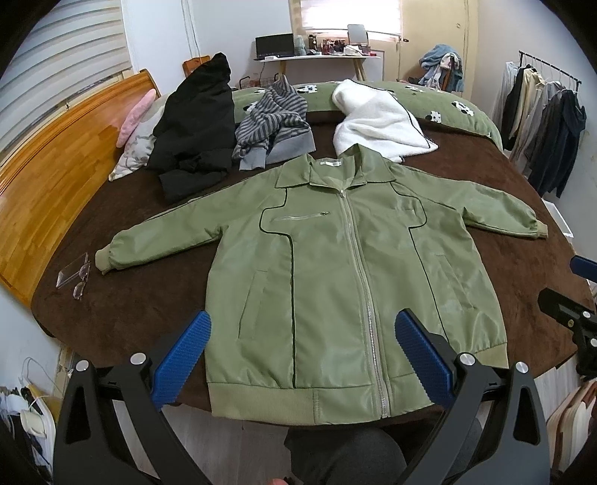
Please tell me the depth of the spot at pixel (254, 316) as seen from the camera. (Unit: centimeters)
34.6cm.
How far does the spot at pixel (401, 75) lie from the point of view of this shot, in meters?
1.718m.
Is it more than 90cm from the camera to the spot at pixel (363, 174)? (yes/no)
No.
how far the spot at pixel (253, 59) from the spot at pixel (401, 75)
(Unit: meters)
1.500m.
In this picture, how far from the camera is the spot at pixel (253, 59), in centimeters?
164.1cm.
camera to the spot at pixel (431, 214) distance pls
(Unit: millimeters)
472mm.
